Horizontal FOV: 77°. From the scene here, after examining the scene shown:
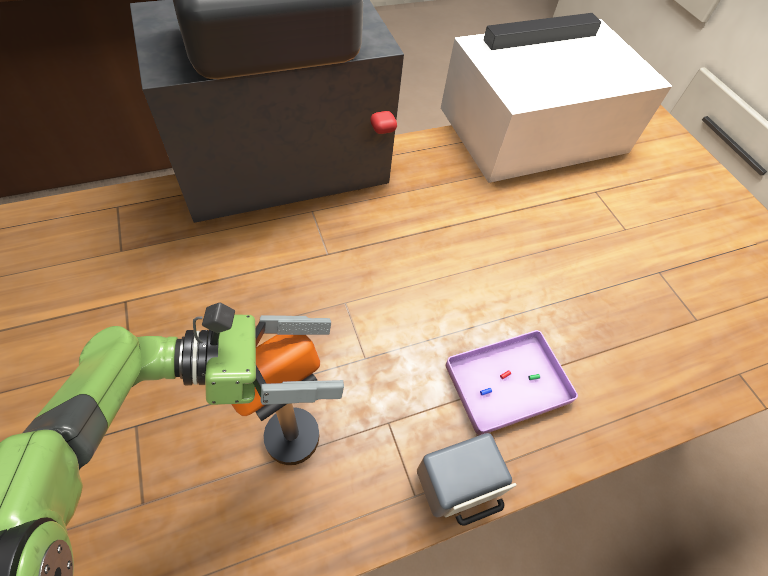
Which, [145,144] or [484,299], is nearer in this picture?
[484,299]

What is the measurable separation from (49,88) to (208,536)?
1800 millimetres

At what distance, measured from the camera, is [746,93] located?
218.4 centimetres

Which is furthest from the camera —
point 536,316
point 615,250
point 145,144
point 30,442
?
point 145,144

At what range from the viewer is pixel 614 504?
1.589 metres

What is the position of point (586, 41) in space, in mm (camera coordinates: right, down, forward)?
(556, -677, 1321)

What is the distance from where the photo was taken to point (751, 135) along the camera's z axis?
2177 mm

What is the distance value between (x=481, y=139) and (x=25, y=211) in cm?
113.3

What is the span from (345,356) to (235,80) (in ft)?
1.874

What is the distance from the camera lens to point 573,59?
4.155ft

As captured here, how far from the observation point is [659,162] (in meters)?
1.403

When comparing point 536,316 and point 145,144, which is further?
point 145,144

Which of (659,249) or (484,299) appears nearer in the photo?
(484,299)

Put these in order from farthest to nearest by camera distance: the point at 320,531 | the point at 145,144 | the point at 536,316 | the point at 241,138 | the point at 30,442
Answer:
1. the point at 145,144
2. the point at 536,316
3. the point at 241,138
4. the point at 320,531
5. the point at 30,442

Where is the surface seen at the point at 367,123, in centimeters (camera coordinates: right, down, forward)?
(-3.7, -37.1, 108.5)

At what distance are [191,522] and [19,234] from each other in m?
0.779

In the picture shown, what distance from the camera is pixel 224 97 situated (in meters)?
0.917

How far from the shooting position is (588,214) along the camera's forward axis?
4.154 feet

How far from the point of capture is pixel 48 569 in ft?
0.953

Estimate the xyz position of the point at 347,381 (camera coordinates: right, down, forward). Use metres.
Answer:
(-0.073, 0.187, 0.961)

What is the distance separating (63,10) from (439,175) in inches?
55.38

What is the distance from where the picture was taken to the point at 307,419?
2.924 ft

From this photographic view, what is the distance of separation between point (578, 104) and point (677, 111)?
5.757 feet
